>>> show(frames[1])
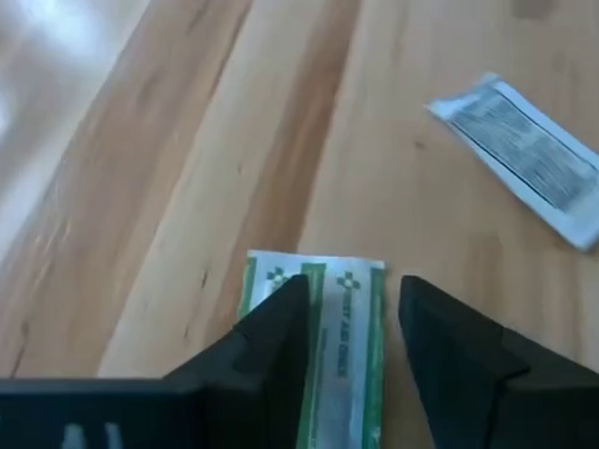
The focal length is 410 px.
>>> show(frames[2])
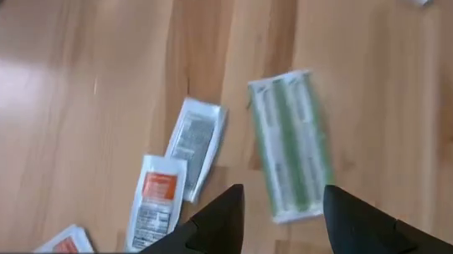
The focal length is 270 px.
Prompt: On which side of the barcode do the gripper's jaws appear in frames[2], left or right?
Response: Right

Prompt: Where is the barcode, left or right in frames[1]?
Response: Right

